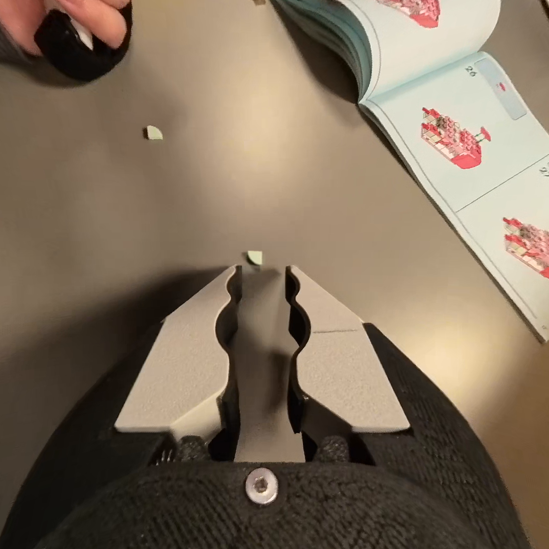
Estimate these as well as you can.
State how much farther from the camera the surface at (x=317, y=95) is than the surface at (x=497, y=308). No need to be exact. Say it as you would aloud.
three centimetres
